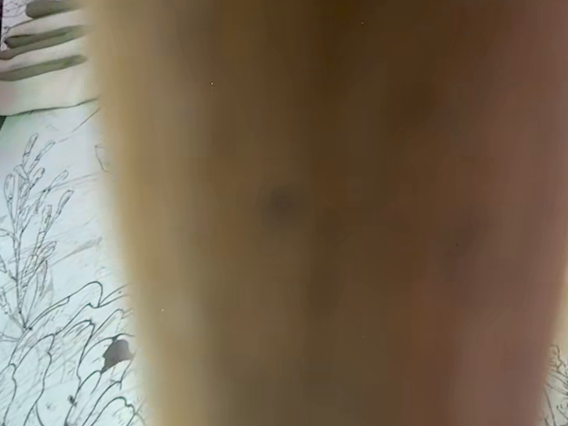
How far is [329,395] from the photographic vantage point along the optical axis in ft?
0.23

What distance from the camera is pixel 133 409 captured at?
274 millimetres

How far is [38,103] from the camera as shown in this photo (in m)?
0.40

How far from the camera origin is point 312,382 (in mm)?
72

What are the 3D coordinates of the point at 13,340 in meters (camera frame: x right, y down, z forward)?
(-0.138, 0.058, 0.311)

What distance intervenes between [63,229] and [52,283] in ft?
0.11

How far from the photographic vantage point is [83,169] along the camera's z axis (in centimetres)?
36.2

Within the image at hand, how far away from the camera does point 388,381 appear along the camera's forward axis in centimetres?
7.1

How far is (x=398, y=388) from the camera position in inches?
2.82

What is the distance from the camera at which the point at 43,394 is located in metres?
0.29

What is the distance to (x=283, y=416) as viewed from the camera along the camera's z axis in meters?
0.07

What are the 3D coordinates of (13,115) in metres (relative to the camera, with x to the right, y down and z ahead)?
(-0.194, -0.070, 0.409)

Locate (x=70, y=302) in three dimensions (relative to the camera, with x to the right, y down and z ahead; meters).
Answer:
(-0.112, 0.041, 0.313)
